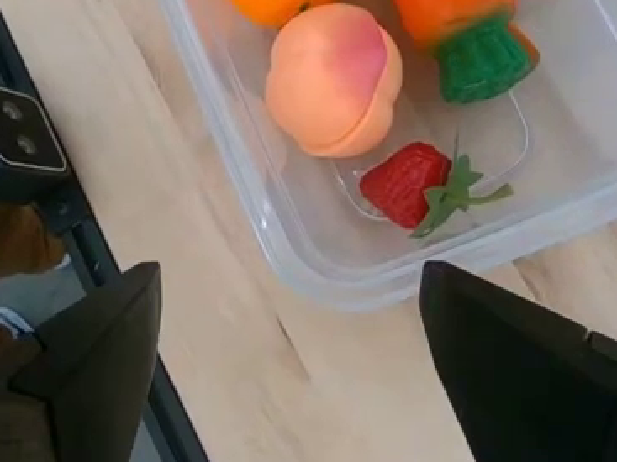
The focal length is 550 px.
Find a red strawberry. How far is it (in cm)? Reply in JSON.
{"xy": [395, 183], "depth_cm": 20.2}
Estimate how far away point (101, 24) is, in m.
0.273
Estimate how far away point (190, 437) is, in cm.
23.8
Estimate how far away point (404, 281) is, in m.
0.169
